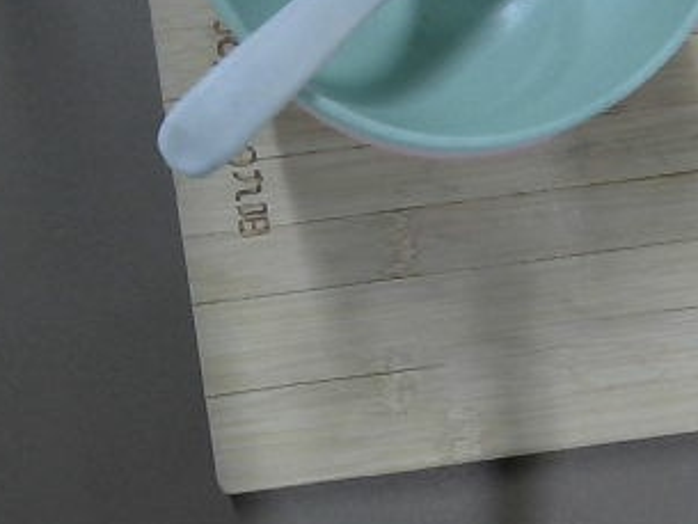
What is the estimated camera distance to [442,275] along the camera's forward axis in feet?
1.149

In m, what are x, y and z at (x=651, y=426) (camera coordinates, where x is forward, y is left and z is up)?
(0.346, -0.101, -0.055)

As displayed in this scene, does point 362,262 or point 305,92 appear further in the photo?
point 362,262

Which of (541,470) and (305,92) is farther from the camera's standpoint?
(541,470)

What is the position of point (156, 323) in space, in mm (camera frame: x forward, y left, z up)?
(366, 65, -21)

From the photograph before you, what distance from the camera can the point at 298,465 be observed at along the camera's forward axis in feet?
1.165

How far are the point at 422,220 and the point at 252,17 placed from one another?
112mm

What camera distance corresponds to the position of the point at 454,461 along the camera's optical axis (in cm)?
35.1

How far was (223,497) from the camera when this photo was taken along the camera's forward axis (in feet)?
1.198

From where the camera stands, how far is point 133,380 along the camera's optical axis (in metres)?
0.367

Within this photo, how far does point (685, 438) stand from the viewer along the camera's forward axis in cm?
35.1

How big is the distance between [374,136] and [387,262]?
100 millimetres

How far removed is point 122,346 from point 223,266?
46 millimetres

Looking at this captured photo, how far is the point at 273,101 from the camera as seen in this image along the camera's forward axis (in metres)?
0.244

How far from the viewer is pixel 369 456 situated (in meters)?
0.353

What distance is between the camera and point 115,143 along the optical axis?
1.204 feet

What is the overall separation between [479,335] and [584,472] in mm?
61

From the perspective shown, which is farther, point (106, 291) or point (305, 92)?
point (106, 291)

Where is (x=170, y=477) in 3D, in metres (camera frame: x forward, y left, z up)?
(0.366, 0.061, -0.074)

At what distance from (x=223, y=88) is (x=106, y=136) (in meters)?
0.136

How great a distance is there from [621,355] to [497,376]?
42mm
